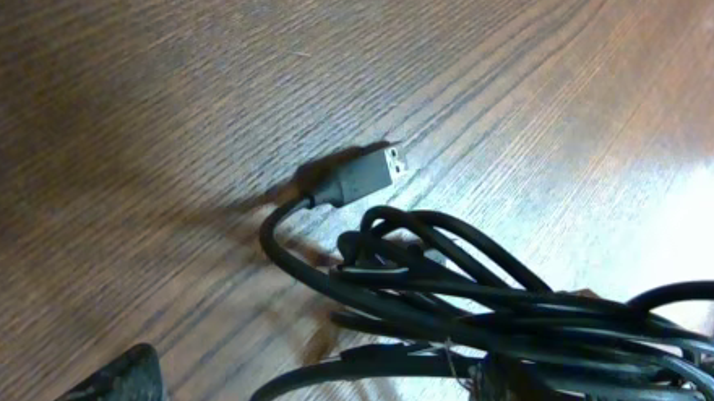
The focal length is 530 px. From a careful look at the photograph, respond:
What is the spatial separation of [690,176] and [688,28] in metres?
0.112

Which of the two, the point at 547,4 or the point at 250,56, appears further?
the point at 547,4

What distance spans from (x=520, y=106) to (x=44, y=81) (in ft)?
0.659

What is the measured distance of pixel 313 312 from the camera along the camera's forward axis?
172mm

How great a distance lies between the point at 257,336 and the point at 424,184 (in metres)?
0.088

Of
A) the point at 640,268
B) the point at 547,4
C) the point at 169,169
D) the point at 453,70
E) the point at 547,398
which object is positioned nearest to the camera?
the point at 547,398

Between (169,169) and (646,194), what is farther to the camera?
(646,194)

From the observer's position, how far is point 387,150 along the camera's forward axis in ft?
0.599

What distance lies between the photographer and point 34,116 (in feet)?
0.385

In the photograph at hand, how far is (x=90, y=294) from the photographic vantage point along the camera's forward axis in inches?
4.96

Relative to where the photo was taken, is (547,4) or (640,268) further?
(640,268)

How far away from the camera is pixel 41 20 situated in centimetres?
11.8

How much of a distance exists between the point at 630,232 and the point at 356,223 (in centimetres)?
22.9

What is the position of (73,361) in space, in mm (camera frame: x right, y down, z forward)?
(-68, 39, 124)

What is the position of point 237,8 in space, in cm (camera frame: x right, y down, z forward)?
(-3.5, -5.6, 15.2)

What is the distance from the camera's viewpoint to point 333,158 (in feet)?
0.580

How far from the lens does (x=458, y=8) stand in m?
0.221

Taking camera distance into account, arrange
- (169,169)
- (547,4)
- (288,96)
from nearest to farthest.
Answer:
1. (169,169)
2. (288,96)
3. (547,4)

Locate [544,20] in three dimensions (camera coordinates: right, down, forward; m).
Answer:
(0.094, -0.091, 0.267)

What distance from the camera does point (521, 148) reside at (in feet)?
0.829

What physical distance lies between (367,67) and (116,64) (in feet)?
0.286

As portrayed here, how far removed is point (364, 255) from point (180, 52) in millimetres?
79

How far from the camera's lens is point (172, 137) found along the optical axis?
140 mm
